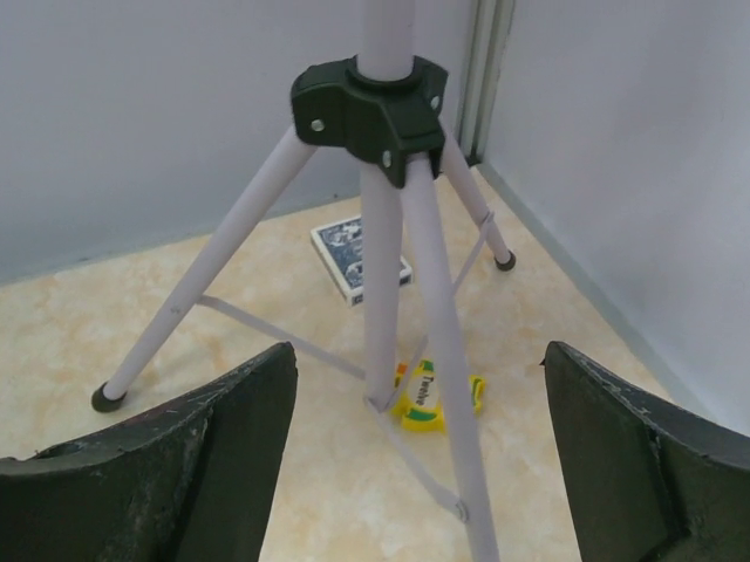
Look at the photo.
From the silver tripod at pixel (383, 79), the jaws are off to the right as seen in the photo.
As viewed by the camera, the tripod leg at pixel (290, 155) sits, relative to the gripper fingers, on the left.
